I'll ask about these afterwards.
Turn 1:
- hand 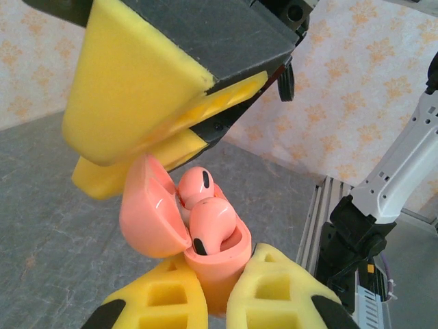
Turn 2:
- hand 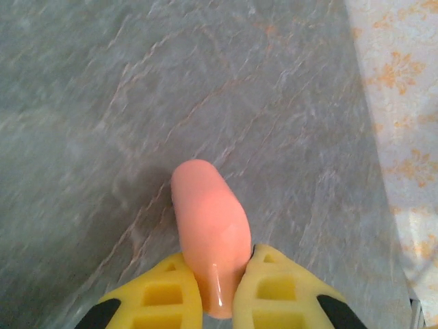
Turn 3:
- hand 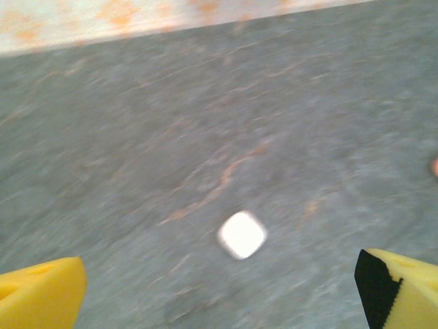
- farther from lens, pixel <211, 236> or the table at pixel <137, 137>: The table at pixel <137, 137>
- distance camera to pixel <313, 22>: 0.473 meters
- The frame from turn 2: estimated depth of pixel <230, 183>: 0.157 meters
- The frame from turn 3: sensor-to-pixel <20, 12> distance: 0.377 meters
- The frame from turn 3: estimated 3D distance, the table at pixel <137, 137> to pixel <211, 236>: 0.166 meters
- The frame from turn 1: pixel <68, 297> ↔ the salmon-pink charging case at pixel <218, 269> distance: 0.380 meters
